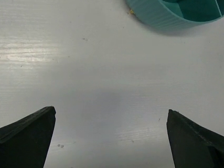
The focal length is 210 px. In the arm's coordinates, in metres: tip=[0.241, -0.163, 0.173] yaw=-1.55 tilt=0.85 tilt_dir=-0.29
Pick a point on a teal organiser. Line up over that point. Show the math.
Teal organiser: at (160, 12)
Going straight down, the gripper lands at: (78, 92)
Error right in the picture: about 0.086 m
Error up in the picture: about 0.101 m
Picture right, in the arm's axes = (cos(yaw), sin(yaw)) = (cos(-1.55), sin(-1.55)) = (0.021, -1.000)
Picture up, in the arm's axes = (-sin(yaw), cos(yaw)) = (1.000, 0.021)
Move = error right * picture right + error up * picture up = 0.086 * (0.021, -1.000) + 0.101 * (1.000, 0.021) = (0.103, -0.084) m
New position = tip + move = (0.241, -0.163) + (0.103, -0.084) = (0.344, -0.247) m
Length of the move = sqrt(0.103^2 + (-0.084)^2) = 0.133 m
Lined up to begin with (within 0.02 m)? 0.133 >= 0.02, so no
